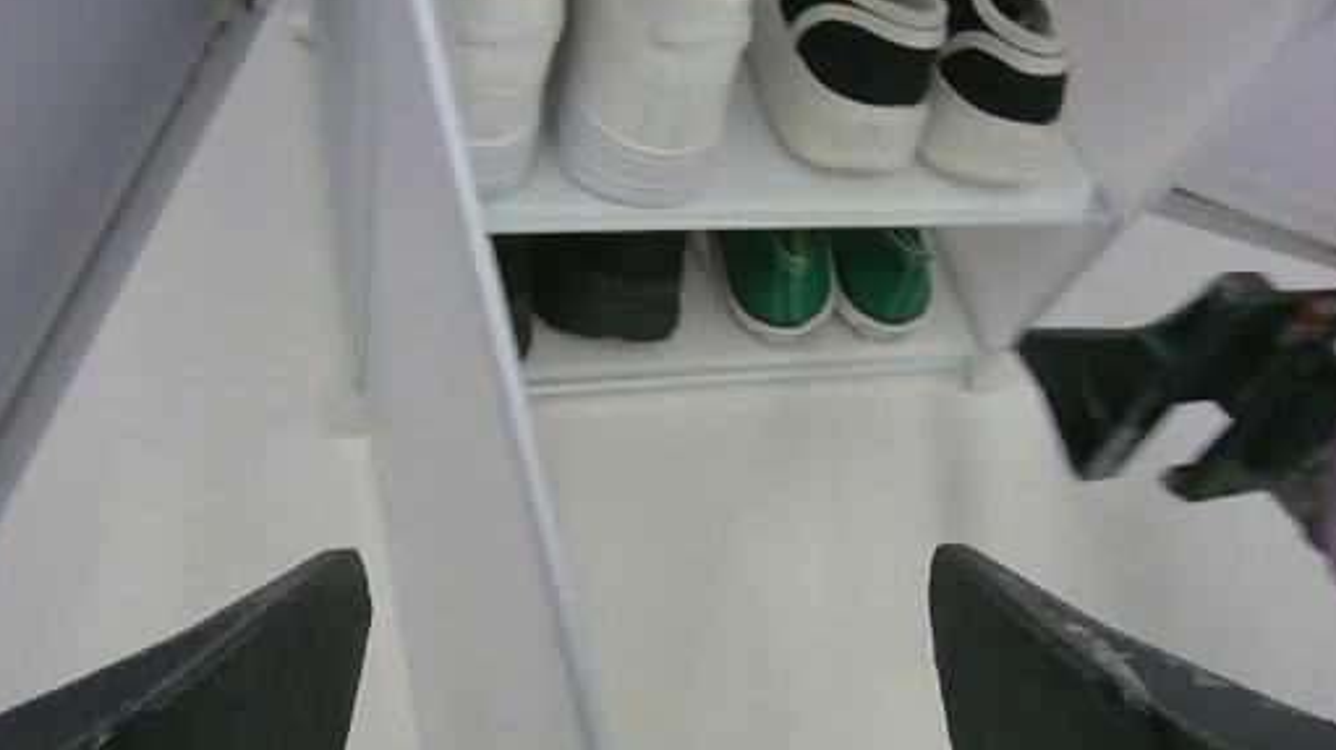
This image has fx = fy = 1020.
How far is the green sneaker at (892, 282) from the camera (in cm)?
61.9
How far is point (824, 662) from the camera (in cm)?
55.2
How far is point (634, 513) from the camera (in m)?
0.569
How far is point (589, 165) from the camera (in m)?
0.454
